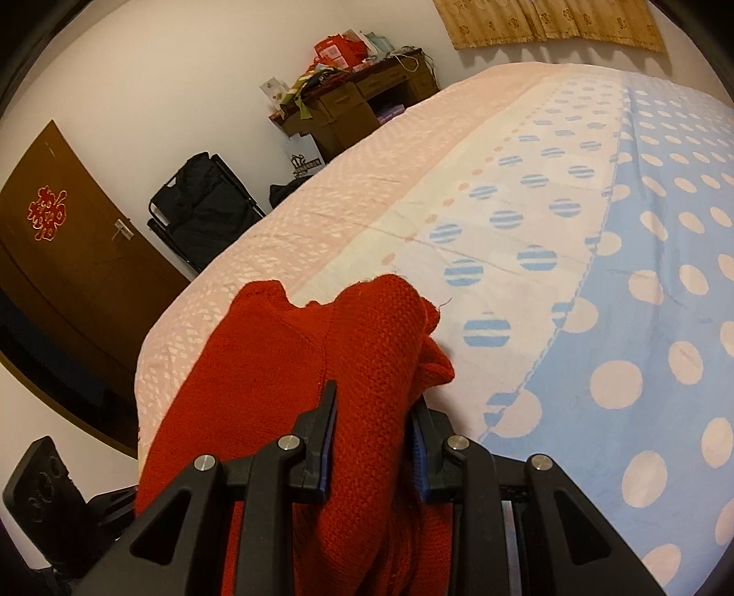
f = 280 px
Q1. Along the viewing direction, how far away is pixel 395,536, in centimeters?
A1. 8.1 cm.

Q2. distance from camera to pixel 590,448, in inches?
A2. 3.6 in.

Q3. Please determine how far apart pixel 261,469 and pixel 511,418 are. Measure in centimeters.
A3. 11.6 cm.

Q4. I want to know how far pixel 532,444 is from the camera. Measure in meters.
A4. 0.108 m.

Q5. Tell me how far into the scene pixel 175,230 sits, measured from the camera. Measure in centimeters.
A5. 135.8 cm.

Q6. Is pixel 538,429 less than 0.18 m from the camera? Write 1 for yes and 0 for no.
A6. 1

